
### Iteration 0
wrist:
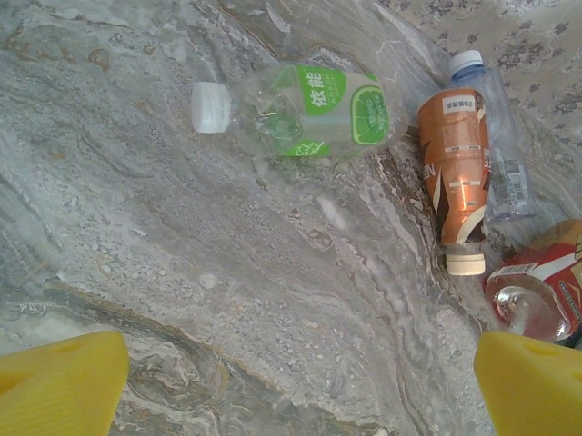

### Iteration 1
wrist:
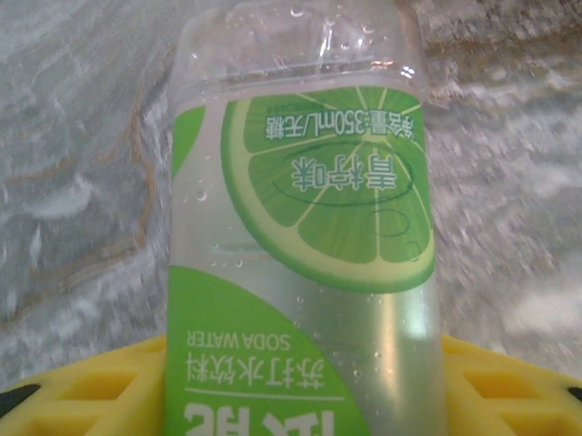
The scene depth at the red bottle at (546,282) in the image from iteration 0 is 300 mm.
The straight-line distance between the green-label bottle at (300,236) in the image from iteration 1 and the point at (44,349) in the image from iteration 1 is 128 mm.
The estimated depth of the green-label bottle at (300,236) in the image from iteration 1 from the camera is 60 mm.
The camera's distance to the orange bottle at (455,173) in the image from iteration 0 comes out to 307 mm.
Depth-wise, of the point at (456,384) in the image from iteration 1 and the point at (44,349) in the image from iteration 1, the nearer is the point at (456,384) in the image from iteration 1.
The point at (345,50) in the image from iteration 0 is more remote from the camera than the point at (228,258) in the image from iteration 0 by 97 mm.
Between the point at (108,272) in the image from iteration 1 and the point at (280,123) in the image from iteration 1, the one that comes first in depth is the point at (280,123) in the image from iteration 1.
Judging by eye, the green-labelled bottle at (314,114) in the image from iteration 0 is 239 mm from the camera.
